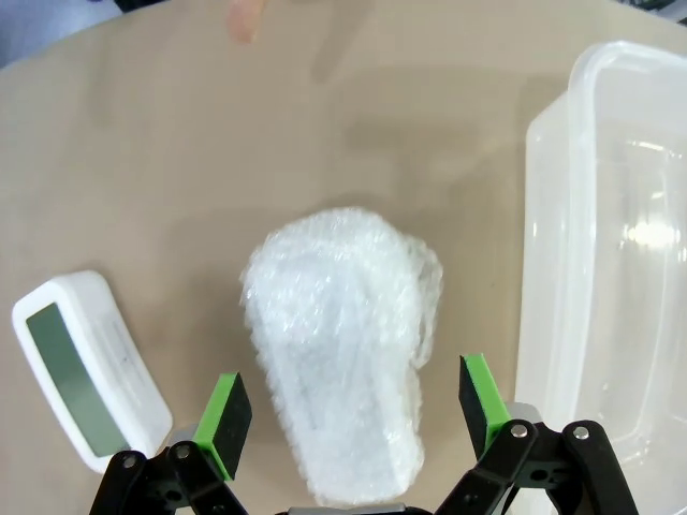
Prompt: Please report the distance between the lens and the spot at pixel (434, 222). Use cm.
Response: About 23.9 cm.

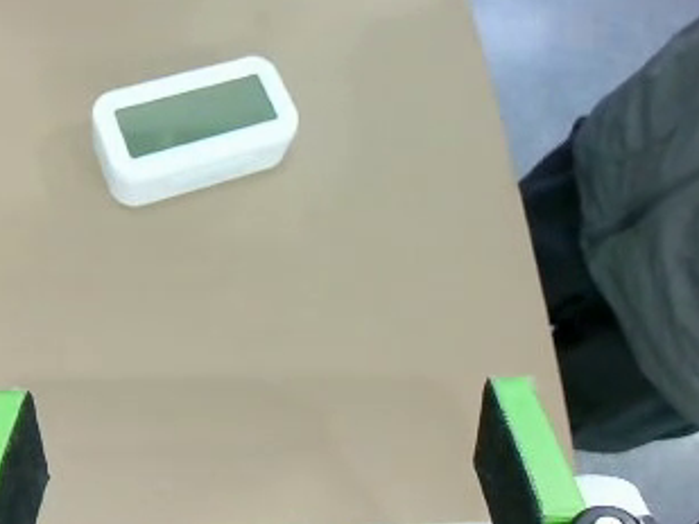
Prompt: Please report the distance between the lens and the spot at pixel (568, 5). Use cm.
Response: About 203.5 cm.

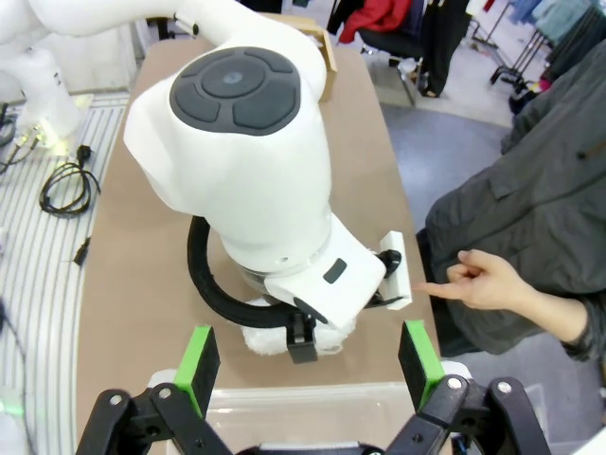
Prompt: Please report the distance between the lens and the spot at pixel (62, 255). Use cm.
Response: About 62.5 cm.

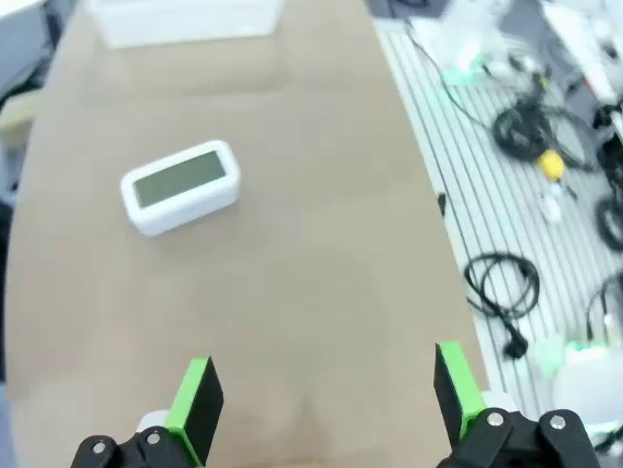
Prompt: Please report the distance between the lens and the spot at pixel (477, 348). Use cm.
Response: About 45.6 cm.

